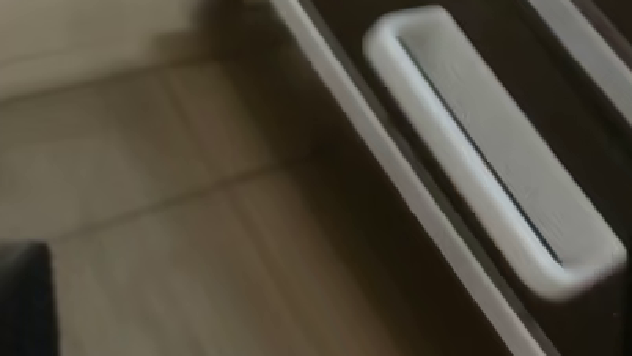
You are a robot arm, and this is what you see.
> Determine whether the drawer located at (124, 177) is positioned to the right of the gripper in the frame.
no
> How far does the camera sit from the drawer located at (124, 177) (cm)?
41
